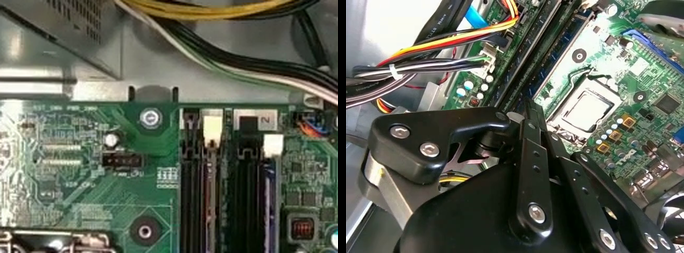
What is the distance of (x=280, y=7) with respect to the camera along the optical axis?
6.70 inches

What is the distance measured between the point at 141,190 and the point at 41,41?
0.311ft

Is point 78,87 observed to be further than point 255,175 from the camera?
Yes

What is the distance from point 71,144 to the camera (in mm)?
203

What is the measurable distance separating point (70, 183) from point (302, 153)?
0.089 meters

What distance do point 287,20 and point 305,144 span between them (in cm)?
5.0

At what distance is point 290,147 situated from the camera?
197 millimetres

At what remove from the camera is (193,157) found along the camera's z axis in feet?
0.628

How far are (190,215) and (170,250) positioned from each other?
18 mm

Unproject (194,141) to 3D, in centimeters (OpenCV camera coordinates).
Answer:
(0.9, 0.6, 19.2)

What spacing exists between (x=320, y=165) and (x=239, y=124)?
35 millimetres

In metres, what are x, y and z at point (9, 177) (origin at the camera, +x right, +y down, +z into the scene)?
(-0.062, 0.020, 0.204)

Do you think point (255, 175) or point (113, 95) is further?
point (113, 95)

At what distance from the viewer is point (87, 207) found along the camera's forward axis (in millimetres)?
202

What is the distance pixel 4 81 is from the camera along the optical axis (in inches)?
8.20

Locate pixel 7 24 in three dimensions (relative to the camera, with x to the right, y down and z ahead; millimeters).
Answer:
(-30, -19, 99)

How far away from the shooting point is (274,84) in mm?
200

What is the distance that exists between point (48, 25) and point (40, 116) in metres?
0.094

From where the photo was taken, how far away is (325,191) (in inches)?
7.70

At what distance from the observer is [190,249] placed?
19.0cm
